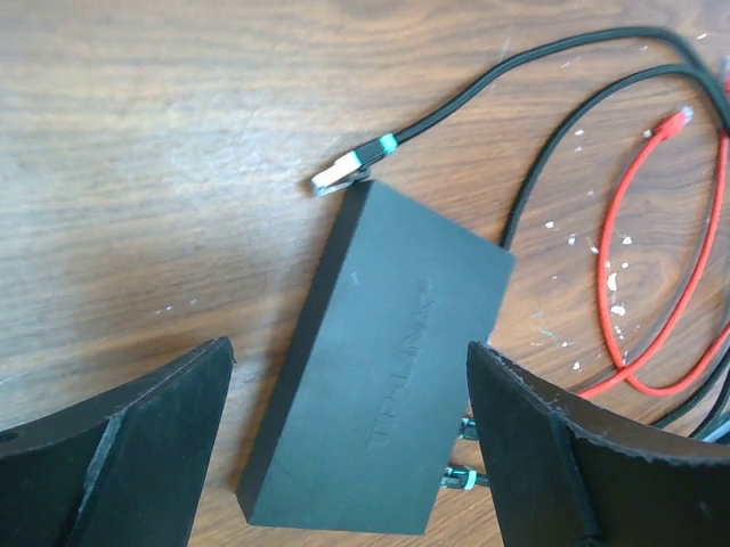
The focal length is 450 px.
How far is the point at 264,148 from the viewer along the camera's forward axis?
0.650ft

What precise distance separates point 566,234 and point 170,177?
248mm

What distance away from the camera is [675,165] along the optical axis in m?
0.363

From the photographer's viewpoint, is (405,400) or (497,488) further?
(405,400)

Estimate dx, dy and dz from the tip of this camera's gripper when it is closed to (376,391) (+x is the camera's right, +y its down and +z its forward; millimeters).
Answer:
(10, 30, 62)

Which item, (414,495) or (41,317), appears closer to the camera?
(41,317)

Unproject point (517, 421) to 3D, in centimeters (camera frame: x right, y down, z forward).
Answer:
(3.2, 3.2, 9.9)

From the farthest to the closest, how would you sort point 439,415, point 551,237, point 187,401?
point 551,237
point 439,415
point 187,401

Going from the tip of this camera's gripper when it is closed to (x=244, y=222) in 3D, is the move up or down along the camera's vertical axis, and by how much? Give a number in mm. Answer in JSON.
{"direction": "up", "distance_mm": 49}

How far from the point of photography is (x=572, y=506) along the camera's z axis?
7.3cm

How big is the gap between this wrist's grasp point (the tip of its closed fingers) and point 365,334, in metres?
0.056

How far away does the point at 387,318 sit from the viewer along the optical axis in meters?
0.209

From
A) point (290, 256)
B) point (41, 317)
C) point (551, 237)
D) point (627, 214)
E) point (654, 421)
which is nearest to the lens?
point (41, 317)

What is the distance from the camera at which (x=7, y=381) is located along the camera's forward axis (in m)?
0.161

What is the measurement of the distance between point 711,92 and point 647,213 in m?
0.121

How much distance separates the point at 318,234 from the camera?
0.705ft

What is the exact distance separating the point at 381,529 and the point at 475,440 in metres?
0.088

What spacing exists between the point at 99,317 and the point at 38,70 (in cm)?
9.2

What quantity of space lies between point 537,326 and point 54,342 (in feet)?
0.875

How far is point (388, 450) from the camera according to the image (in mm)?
217

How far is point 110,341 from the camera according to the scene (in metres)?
0.176

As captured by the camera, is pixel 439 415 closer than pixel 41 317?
No

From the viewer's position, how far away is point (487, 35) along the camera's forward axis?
0.833 ft

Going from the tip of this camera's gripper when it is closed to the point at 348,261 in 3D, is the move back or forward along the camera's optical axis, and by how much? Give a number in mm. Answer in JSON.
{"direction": "forward", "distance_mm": 48}

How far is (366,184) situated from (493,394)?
0.119m

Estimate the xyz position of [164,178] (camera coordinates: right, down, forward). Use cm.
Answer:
(-8.4, -4.0, 18.0)

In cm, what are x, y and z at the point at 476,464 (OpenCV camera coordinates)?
(6.6, 12.0, 28.3)
